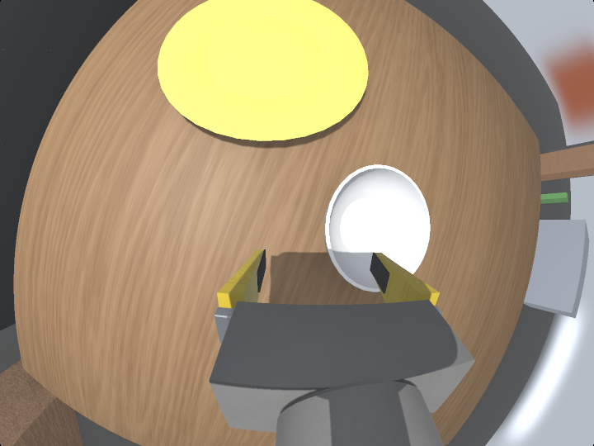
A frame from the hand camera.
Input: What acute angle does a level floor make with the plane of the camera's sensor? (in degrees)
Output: 12°
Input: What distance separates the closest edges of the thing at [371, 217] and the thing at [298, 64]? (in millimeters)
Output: 48 millimetres
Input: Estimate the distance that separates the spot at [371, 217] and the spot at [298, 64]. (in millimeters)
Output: 177 millimetres
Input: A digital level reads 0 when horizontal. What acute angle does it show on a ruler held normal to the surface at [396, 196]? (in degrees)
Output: 42°
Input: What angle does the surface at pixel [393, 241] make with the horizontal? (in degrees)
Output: 33°
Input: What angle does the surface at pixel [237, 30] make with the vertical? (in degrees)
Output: 90°
